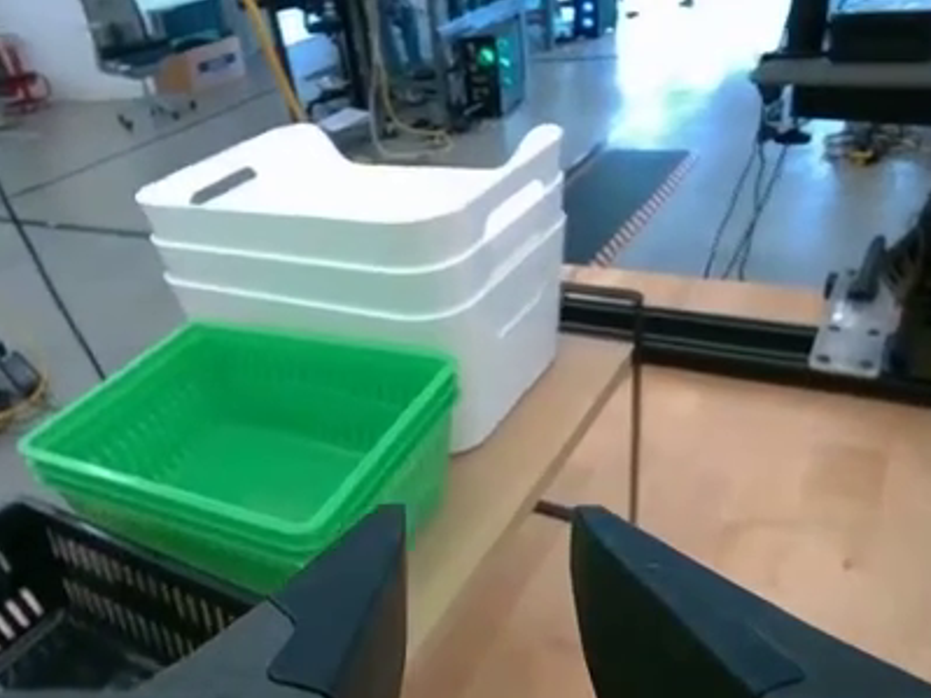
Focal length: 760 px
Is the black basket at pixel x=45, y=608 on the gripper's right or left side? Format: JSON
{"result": "left"}
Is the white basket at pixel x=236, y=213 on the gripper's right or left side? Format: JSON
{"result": "left"}
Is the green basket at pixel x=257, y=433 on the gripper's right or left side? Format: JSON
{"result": "left"}
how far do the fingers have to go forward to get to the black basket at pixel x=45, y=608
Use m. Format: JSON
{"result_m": 0.169}
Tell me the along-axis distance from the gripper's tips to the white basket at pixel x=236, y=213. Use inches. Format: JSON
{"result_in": 10.2}
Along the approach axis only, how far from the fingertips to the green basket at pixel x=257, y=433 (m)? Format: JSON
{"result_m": 0.261}
